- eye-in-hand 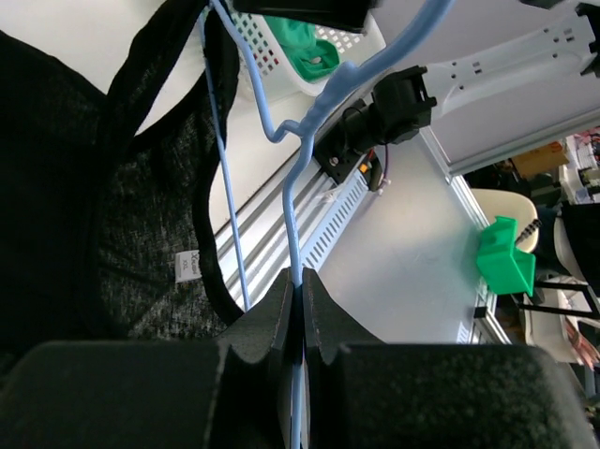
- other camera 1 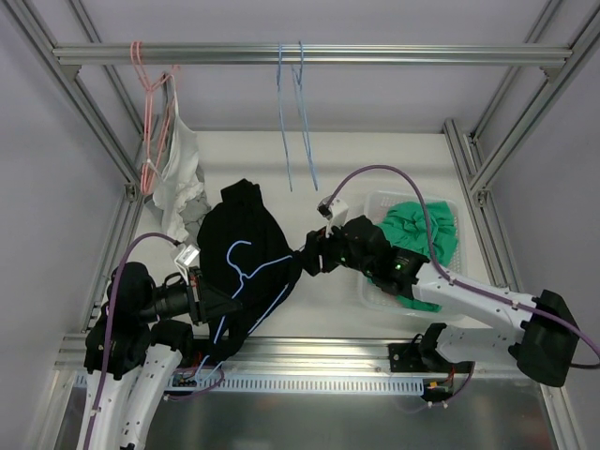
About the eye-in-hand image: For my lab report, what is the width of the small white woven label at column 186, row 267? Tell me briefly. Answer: Just about 2.3 cm.
